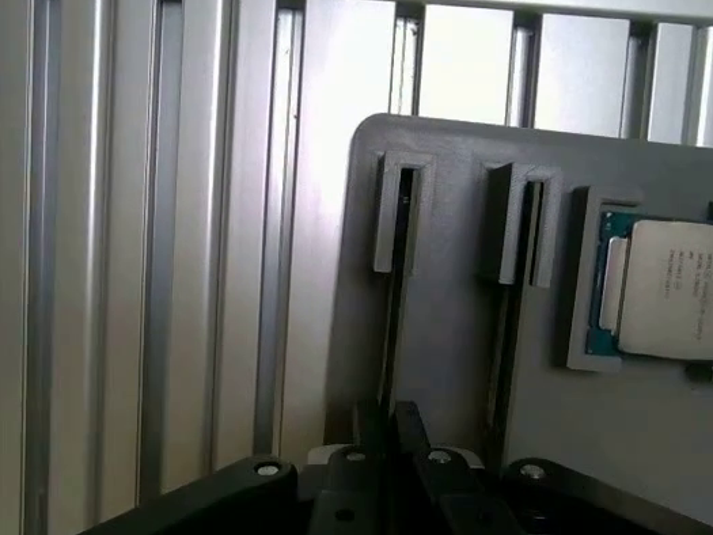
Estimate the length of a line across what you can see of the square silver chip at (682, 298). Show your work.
True span ≈ 4.1 cm
Opposite edges: (674, 357), (693, 223)
Span in the image = √((693 - 674)² + (357 - 223)²) = 135 px
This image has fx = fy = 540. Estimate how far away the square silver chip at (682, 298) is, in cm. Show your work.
Depth = focal length × true span / span in the image = 540 × 4.1 / 135 = 16.4 cm
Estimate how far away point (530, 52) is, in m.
0.180
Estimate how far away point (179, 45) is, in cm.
17.9
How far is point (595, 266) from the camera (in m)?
0.162
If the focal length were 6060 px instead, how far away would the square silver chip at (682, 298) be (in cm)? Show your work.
Depth = focal length × true span / span in the image = 6060 × 4.1 / 135 = 184.0 cm
